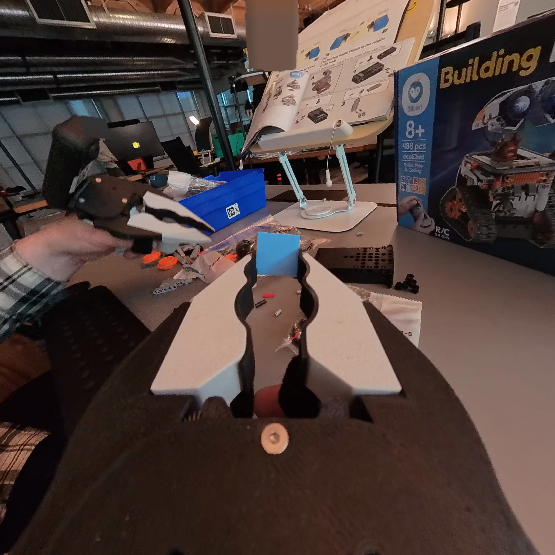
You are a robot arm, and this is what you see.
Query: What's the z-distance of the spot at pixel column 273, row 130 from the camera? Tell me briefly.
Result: That's 481 millimeters.
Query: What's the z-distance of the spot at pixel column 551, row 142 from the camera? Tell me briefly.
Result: That's 209 millimeters.
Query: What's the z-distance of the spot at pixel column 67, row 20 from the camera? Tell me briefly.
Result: That's 3090 millimeters.
